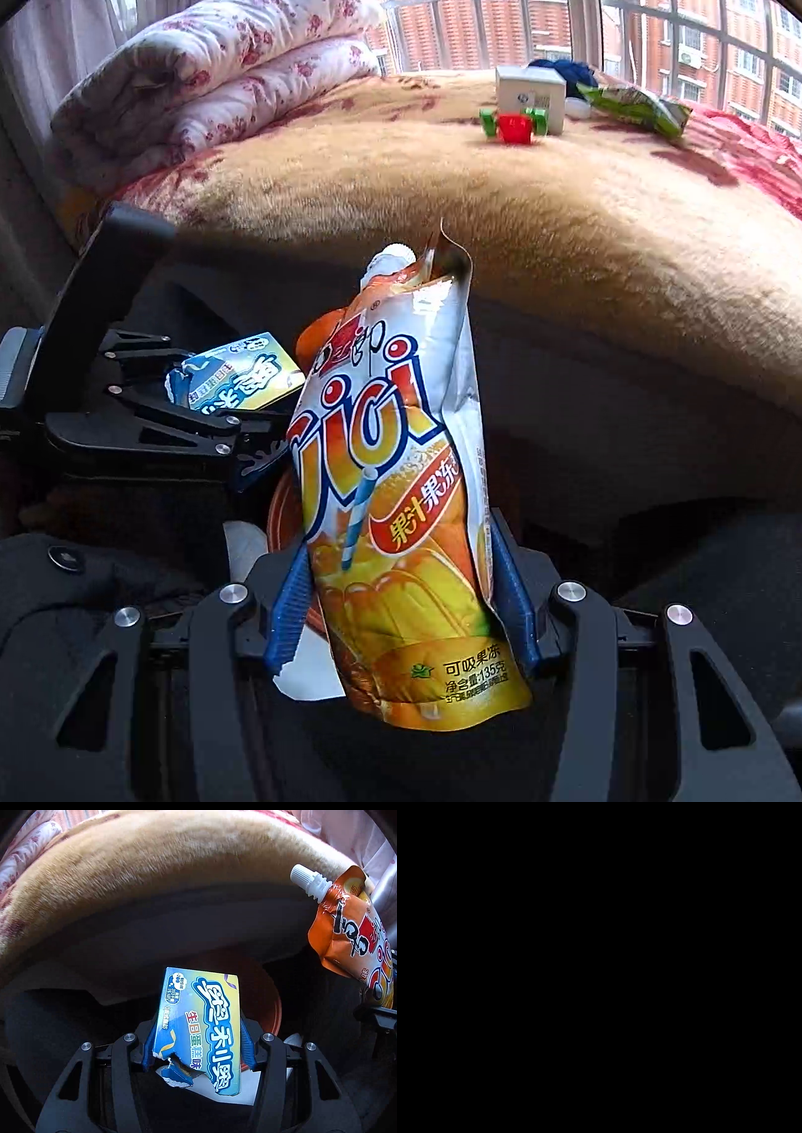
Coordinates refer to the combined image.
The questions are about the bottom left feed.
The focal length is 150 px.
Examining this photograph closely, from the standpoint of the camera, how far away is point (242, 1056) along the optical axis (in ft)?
0.255

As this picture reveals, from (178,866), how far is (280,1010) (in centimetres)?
29.4

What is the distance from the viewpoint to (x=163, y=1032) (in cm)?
7.4

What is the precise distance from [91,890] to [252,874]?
0.126 meters

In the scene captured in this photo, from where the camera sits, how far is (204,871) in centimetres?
9.4

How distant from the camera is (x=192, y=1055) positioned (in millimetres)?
71

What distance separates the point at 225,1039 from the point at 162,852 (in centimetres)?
12.5

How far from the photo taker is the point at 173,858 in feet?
0.266

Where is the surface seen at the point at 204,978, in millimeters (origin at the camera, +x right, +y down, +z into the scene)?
(3, 5, 101)

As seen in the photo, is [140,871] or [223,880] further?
[223,880]

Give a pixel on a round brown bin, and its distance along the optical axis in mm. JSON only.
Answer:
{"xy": [272, 1009], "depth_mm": 282}

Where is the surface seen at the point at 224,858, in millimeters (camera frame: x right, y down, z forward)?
(18, -83, 89)

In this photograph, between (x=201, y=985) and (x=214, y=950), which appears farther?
(x=214, y=950)

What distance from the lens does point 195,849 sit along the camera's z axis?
0.081 m

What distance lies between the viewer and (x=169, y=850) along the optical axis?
7.8 centimetres

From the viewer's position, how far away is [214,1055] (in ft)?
0.244

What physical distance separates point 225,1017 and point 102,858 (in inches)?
5.48

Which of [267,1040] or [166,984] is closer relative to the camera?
[267,1040]

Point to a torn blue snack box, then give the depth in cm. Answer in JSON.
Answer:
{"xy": [201, 1023], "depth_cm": 8.2}
